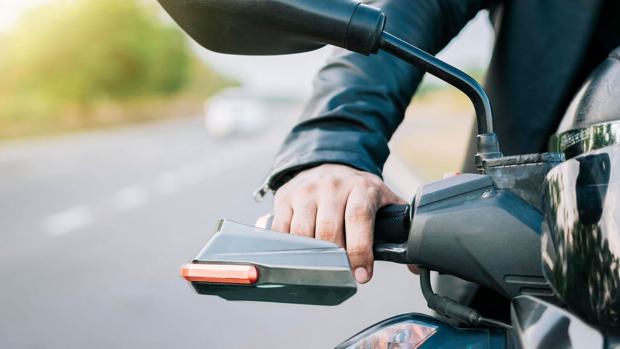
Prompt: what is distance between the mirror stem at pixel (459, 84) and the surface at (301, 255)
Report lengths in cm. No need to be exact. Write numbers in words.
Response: Nineteen centimetres

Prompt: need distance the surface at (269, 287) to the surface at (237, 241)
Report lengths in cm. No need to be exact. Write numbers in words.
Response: Five centimetres

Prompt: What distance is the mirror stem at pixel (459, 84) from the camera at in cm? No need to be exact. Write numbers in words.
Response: Seventy-two centimetres

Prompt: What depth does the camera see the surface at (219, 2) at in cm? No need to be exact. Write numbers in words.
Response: Sixty-eight centimetres

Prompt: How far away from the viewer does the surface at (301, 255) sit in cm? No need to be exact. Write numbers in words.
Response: Sixty-five centimetres

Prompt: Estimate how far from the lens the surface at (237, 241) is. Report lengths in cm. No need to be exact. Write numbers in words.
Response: Sixty-eight centimetres

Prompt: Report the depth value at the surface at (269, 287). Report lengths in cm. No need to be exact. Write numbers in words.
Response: Sixty-five centimetres

